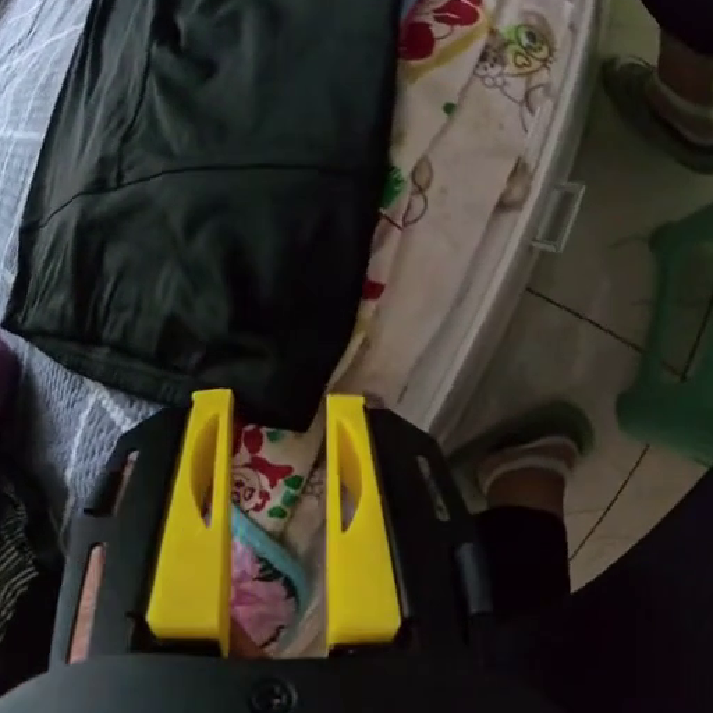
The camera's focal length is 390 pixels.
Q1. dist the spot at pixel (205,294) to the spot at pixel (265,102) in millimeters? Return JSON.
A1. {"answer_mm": 114}

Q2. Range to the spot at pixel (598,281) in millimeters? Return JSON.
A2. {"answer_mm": 558}

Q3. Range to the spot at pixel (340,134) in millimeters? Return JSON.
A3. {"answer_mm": 165}

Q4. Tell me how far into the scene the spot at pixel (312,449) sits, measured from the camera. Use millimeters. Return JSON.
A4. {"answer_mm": 193}

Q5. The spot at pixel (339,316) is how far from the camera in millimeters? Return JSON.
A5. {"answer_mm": 172}

